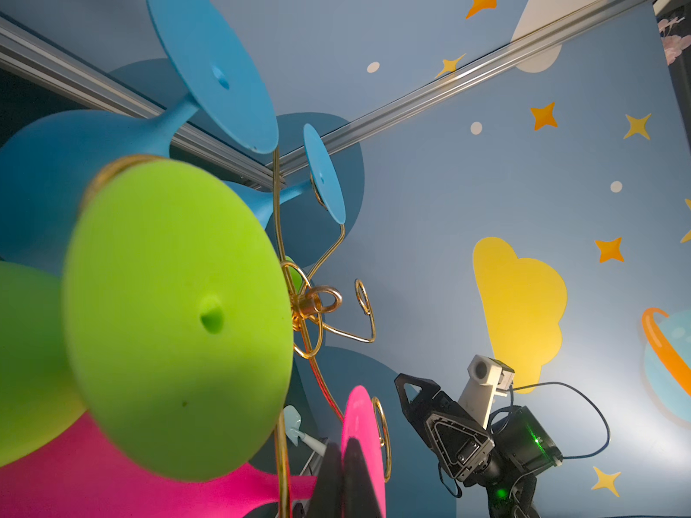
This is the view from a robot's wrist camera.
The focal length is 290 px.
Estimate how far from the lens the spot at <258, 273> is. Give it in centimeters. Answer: About 9.1cm.
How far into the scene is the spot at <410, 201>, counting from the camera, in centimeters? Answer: About 73.2cm.
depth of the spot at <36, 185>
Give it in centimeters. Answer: About 15.1cm.
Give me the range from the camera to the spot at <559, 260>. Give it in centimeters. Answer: About 65.8cm.
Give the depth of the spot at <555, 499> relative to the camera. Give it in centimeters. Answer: About 67.2cm.
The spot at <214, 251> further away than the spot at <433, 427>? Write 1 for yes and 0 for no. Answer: 0
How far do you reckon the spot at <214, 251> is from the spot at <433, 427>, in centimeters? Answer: About 35.0cm.
